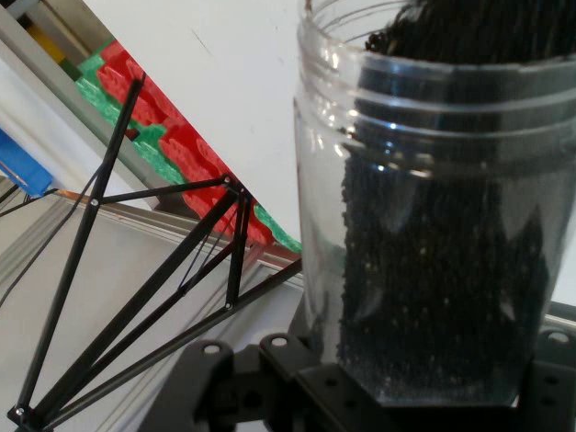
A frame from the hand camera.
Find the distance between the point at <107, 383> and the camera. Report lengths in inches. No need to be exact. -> Roughly 30 in from the viewpoint.
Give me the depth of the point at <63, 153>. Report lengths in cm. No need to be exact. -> The point at <63, 153> sits about 142 cm away.
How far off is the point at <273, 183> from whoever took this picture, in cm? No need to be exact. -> Maybe 65 cm.
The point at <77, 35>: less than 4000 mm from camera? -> yes
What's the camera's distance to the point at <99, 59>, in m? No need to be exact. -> Roughly 1.01 m from the viewpoint.
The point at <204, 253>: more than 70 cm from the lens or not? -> yes
